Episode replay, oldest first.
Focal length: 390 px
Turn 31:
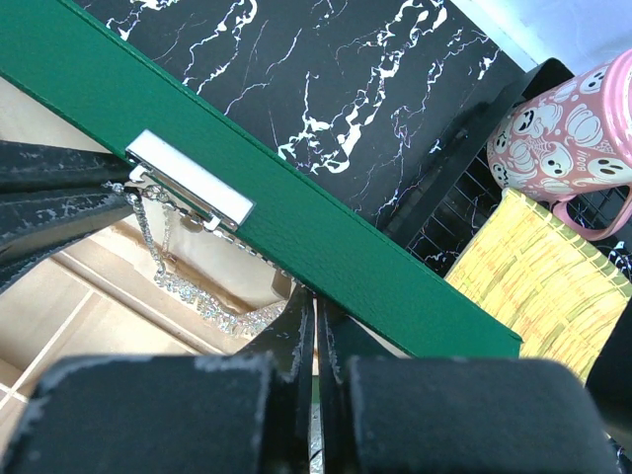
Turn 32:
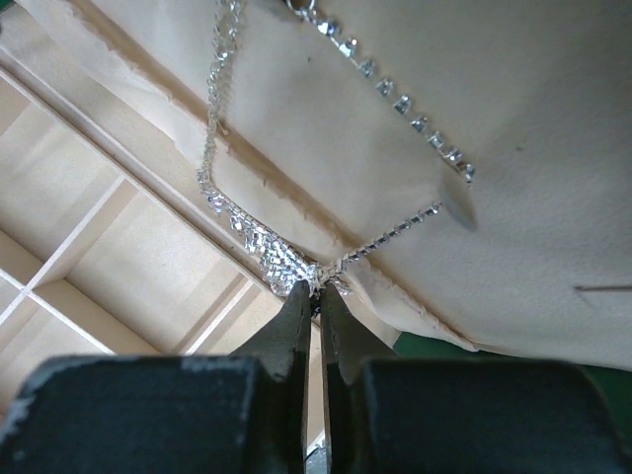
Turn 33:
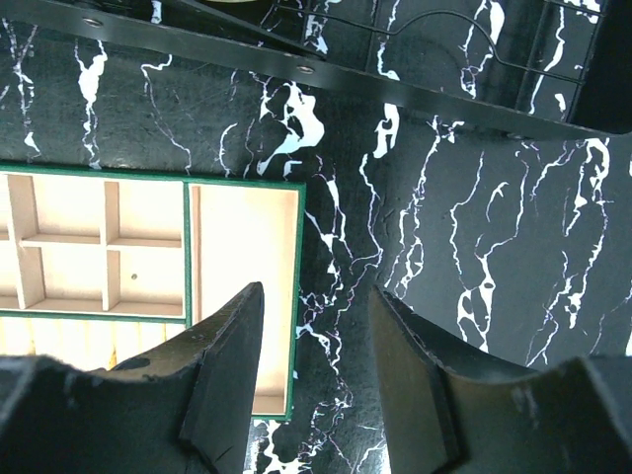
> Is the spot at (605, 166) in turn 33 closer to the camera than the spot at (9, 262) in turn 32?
No.
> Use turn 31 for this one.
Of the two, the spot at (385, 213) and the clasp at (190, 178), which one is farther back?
The spot at (385, 213).
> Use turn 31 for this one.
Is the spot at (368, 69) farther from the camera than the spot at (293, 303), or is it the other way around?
The spot at (368, 69).
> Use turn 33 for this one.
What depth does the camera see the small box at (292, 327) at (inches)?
Approximately 9.5 inches.
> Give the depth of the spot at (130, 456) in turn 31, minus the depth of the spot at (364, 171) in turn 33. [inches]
-8.5 inches.
